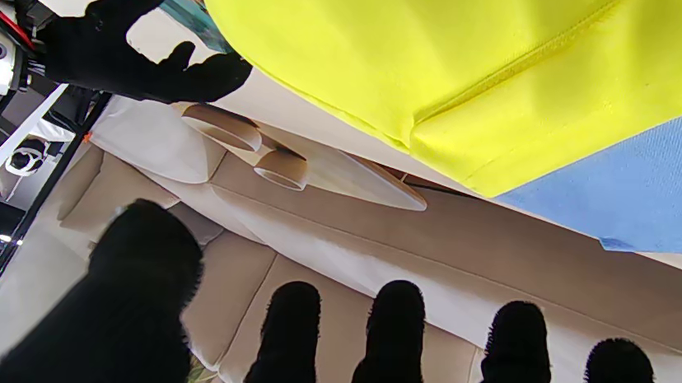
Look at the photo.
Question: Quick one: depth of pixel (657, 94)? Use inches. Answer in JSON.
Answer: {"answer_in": 6.2}

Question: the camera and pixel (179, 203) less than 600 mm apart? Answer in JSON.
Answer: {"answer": false}

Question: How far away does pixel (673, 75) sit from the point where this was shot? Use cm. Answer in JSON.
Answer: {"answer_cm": 14.8}

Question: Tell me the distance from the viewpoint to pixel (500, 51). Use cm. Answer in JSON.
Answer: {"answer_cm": 18.5}

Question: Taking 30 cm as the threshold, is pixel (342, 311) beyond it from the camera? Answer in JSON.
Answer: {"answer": true}

